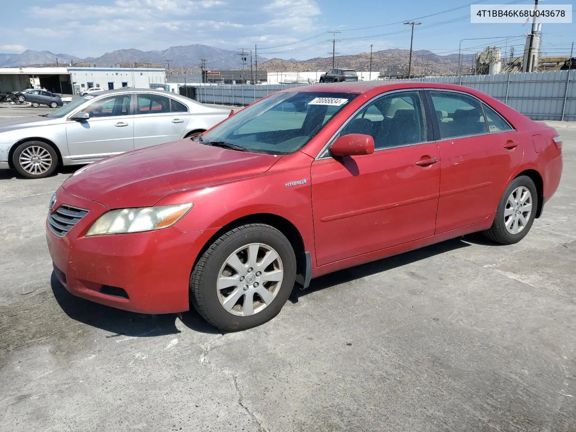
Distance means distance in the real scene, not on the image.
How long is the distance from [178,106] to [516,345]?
7.50 metres

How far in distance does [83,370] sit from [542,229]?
16.6 feet

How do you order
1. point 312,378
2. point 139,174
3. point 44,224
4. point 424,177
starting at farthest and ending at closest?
point 44,224
point 424,177
point 139,174
point 312,378

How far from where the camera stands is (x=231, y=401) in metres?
2.46

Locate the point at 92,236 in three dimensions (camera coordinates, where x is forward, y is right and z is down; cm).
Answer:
(278, -118, 12)

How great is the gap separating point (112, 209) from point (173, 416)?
1247 millimetres

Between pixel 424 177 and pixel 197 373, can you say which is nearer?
pixel 197 373

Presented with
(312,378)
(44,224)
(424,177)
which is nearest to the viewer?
(312,378)

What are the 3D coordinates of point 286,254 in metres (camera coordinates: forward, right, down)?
(3.13, -0.01, 0.27)

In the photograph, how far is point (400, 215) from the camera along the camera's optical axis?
12.1ft

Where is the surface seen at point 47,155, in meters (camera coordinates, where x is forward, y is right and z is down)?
(8.22, -4.31, -1.09)

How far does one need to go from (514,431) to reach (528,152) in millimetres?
3096

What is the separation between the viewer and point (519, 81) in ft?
77.2

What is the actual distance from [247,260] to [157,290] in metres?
0.59

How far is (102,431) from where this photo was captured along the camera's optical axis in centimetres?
224

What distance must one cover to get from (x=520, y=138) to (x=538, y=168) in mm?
412

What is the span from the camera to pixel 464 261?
4.41 metres

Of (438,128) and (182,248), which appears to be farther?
(438,128)

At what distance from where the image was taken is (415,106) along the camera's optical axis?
3895mm

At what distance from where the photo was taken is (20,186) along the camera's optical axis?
7.73 meters

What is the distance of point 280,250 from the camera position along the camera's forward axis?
310 centimetres

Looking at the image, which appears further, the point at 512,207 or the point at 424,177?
the point at 512,207

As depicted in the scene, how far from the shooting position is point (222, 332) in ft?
10.3
